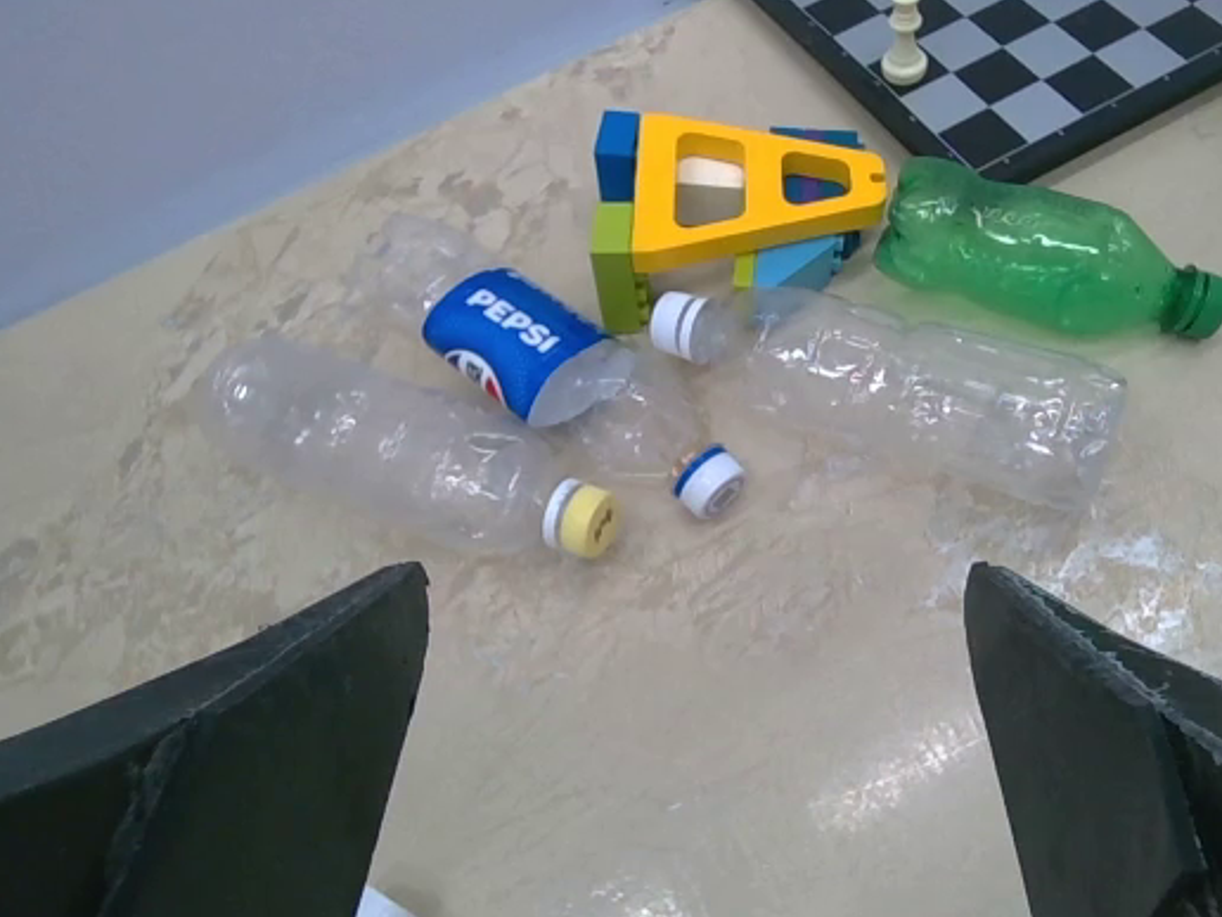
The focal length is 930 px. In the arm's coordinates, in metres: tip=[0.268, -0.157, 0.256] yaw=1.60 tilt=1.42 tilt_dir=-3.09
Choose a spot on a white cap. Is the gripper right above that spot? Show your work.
White cap: at (680, 328)
Where the gripper would land: (816, 838)
Error right in the picture ≈ -0.050 m
Error up in the picture ≈ 0.218 m
Picture right, in the arm's axes = (cos(yaw), sin(yaw)) = (cos(1.60), sin(1.60)) = (-0.029, 1.000)
Picture up, in the arm's axes = (-sin(yaw), cos(yaw)) = (-1.000, -0.029)
Move = error right × picture right + error up × picture up = -0.050 × (-0.029, 1.000) + 0.218 × (-1.000, -0.029) = (-0.217, -0.056) m
Target = tip + move = (0.268, -0.157) + (-0.217, -0.056) = (0.051, -0.213) m
Length of the move = √((-0.217)² + (-0.056)²) = 0.224 m
Lined up (within 0.02 m)? 0.224 ≥ 0.02, so no
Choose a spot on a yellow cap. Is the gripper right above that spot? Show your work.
Yellow cap: at (581, 517)
Where the gripper would land: (816, 838)
Error right in the picture ≈ -0.088 m
Error up in the picture ≈ 0.119 m
Picture right, in the arm's axes = (cos(yaw), sin(yaw)) = (cos(1.60), sin(1.60)) = (-0.029, 1.000)
Picture up, in the arm's axes = (-sin(yaw), cos(yaw)) = (-1.000, -0.029)
Move = error right × picture right + error up × picture up = -0.088 × (-0.029, 1.000) + 0.119 × (-1.000, -0.029) = (-0.116, -0.091) m
Target = tip + move = (0.268, -0.157) + (-0.116, -0.091) = (0.152, -0.248) m
Length of the move = √((-0.116)² + (-0.091)²) = 0.147 m
Lined up (within 0.02 m)? 0.147 ≥ 0.02, so no
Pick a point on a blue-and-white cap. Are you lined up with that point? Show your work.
Blue-and-white cap: at (706, 479)
Where the gripper would land: (816, 838)
Error right in the picture ≈ -0.038 m
Error up in the picture ≈ 0.141 m
Picture right, in the arm's axes = (cos(yaw), sin(yaw)) = (cos(1.60), sin(1.60)) = (-0.029, 1.000)
Picture up, in the arm's axes = (-sin(yaw), cos(yaw)) = (-1.000, -0.029)
Move = error right × picture right + error up × picture up = -0.038 × (-0.029, 1.000) + 0.141 × (-1.000, -0.029) = (-0.140, -0.042) m
Target = tip + move = (0.268, -0.157) + (-0.140, -0.042) = (0.128, -0.199) m
Length of the move = √((-0.140)² + (-0.042)²) = 0.146 m
Lined up (within 0.02 m)? 0.146 ≥ 0.02, so no
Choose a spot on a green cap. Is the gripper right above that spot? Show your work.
Green cap: at (1194, 299)
Where the gripper would land: (816, 838)
Error right in the picture ≈ 0.185 m
Error up in the picture ≈ 0.215 m
Picture right, in the arm's axes = (cos(yaw), sin(yaw)) = (cos(1.60), sin(1.60)) = (-0.029, 1.000)
Picture up, in the arm's axes = (-sin(yaw), cos(yaw)) = (-1.000, -0.029)
Move = error right × picture right + error up × picture up = 0.185 × (-0.029, 1.000) + 0.215 × (-1.000, -0.029) = (-0.220, 0.179) m
Target = tip + move = (0.268, -0.157) + (-0.220, 0.179) = (0.048, 0.022) m
Length of the move = √((-0.220)² + 0.179²) = 0.284 m
Lined up (within 0.02 m)? 0.284 ≥ 0.02, so no
